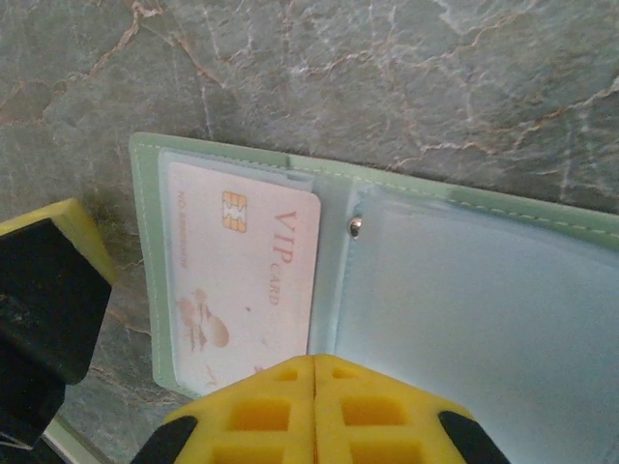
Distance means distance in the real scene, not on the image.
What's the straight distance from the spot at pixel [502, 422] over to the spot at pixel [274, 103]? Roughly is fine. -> Roughly 4 inches.
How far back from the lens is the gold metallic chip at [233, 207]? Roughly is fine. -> Roughly 5 inches.
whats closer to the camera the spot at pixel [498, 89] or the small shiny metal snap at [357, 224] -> The spot at pixel [498, 89].
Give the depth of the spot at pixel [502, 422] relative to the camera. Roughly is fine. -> Roughly 4 inches.
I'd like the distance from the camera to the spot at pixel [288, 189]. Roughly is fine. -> Roughly 4 inches.
